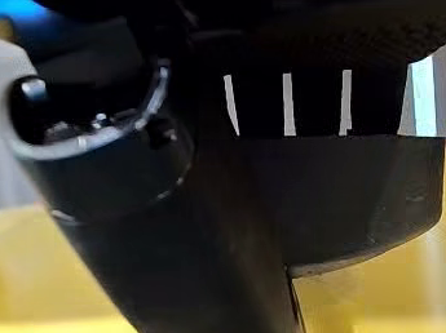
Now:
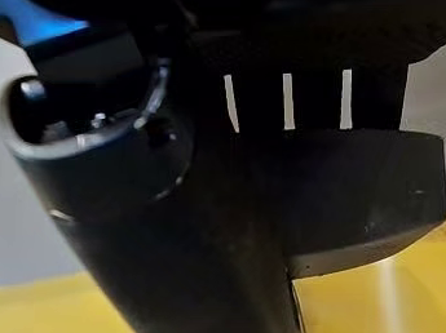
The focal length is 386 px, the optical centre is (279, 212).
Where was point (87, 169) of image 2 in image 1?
on the gripper
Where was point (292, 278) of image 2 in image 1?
on the gripper
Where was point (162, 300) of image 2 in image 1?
on the gripper
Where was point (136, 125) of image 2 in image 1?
on the gripper
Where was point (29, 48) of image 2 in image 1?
on the gripper
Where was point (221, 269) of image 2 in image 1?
on the gripper
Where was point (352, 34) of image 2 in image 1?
on the gripper
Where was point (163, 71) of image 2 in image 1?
on the gripper
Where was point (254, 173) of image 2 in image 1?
on the gripper
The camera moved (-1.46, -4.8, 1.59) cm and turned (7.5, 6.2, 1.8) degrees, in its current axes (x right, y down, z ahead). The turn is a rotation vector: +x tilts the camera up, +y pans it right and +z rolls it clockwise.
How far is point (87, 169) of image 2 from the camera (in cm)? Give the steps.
In image 1: it moves with the camera, so can't triangulate
Depth ≈ 5.7 cm
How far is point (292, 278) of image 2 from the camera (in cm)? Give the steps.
In image 1: it moves with the camera, so can't triangulate
Depth ≈ 8.9 cm
